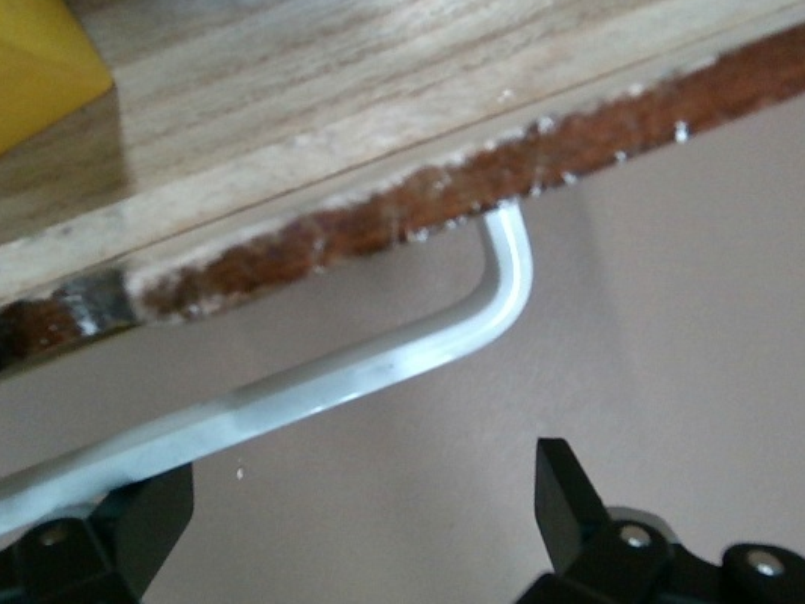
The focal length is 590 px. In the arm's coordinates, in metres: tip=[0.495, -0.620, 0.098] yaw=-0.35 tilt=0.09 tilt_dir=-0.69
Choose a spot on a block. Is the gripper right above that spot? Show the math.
Block: at (5, 61)
Where the gripper would land: (357, 357)
Offset right in the picture: about -0.074 m
Offset up in the picture: about 0.107 m
Picture right, in the arm's axes = (cos(yaw), sin(yaw)) = (cos(-0.35), sin(-0.35)) = (0.939, -0.343)
Picture up, in the arm's axes = (-sin(yaw), cos(yaw)) = (0.343, 0.939)
Move = offset right * picture right + offset up * picture up = -0.074 * (0.939, -0.343) + 0.107 * (0.343, 0.939) = (-0.033, 0.126) m
New position = tip + move = (0.495, -0.620) + (-0.033, 0.126) = (0.462, -0.494) m
Distance to move = sqrt((-0.033)^2 + 0.126^2) = 0.130 m
Lined up (within 0.02 m)? 0.130 >= 0.02, so no
